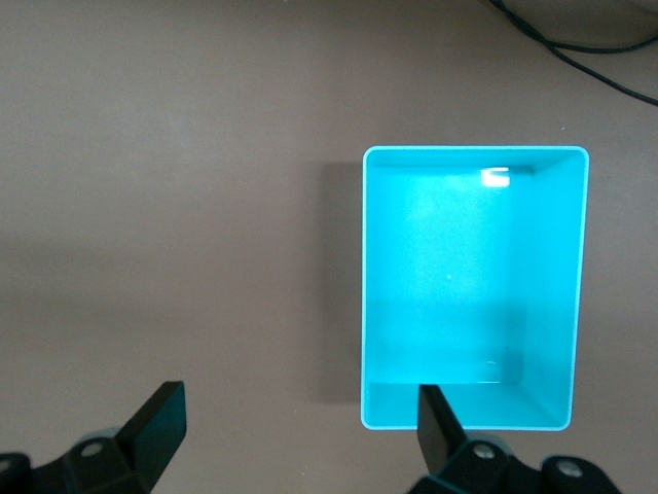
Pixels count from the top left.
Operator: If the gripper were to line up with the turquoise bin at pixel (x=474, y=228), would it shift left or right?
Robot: right
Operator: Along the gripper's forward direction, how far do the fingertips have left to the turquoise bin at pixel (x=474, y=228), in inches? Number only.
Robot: 14.6
